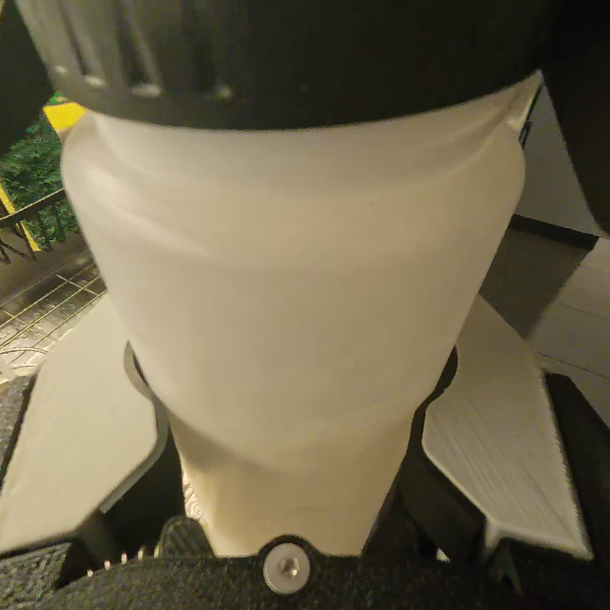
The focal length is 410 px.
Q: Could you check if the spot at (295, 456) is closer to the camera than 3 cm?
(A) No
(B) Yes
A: A
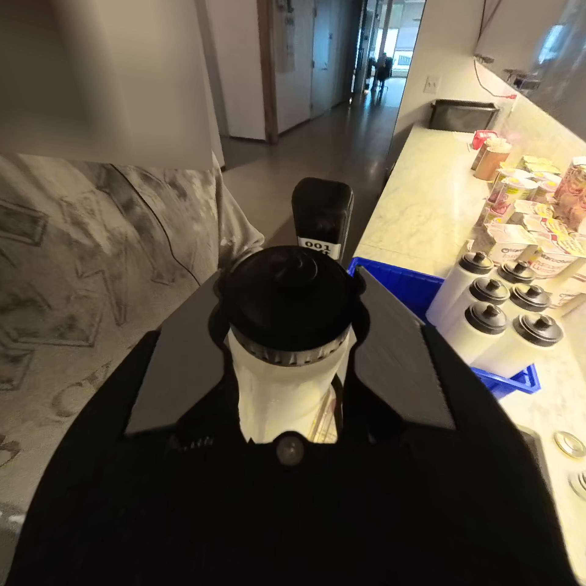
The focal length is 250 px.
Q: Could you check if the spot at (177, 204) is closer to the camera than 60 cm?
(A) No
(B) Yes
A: B
